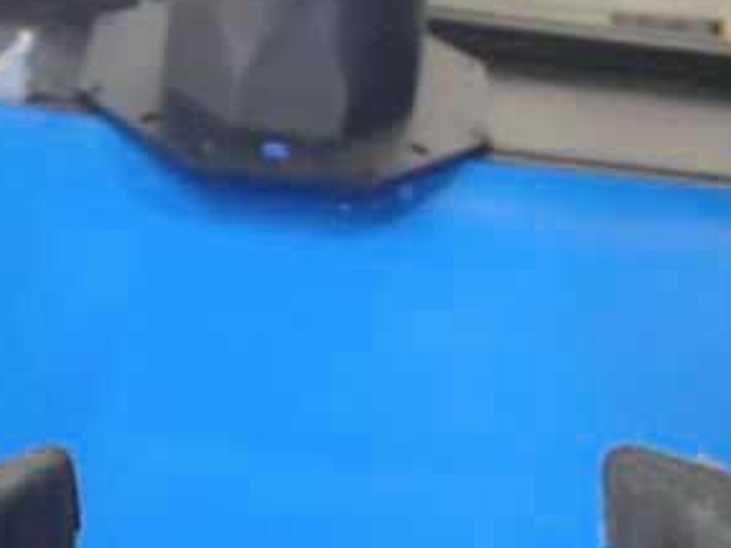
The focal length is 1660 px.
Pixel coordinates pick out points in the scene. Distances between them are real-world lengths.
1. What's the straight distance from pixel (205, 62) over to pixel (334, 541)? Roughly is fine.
Taking depth into account, pixel (205, 62) and pixel (334, 541) are 288 mm apart.
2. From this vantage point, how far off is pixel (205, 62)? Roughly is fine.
The scene depth at pixel (205, 62) is 784 mm.
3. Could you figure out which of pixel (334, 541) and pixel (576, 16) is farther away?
Depth comparison of pixel (334, 541) and pixel (576, 16): the farther is pixel (576, 16).
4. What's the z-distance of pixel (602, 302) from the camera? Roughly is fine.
The camera sees pixel (602, 302) at a depth of 733 mm.
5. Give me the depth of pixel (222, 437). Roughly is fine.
From where the picture was taken, pixel (222, 437) is about 616 mm away.
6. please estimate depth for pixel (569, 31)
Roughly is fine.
Pixel (569, 31) has a depth from the camera of 952 mm.
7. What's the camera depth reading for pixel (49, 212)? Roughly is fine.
Measured from the camera, pixel (49, 212) is 725 mm away.
